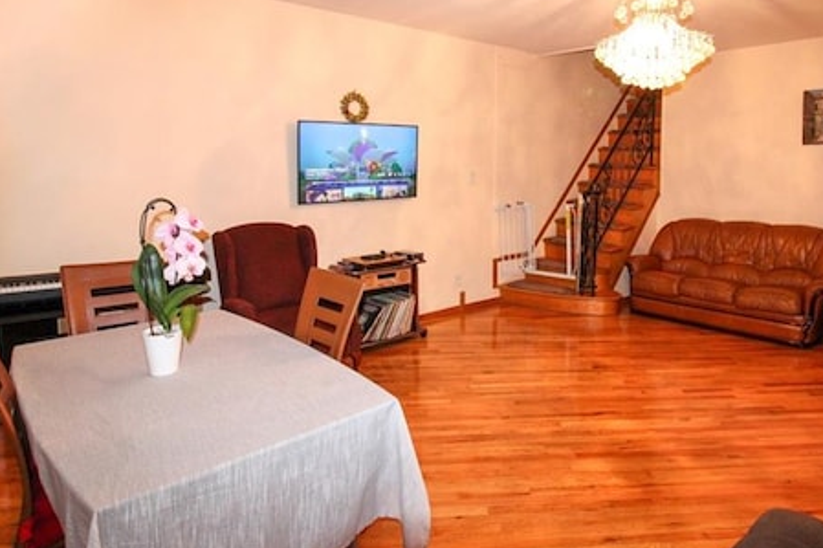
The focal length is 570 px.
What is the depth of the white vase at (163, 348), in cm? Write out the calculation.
Opposite edges: (157, 325), (157, 377)
Real size ~ 17.2 cm
Size in the image = 377 - 325 = 52 px
Distance from the camera = focal length * real size / size in the image = 570 * 17.2 / 52 = 188.5 cm
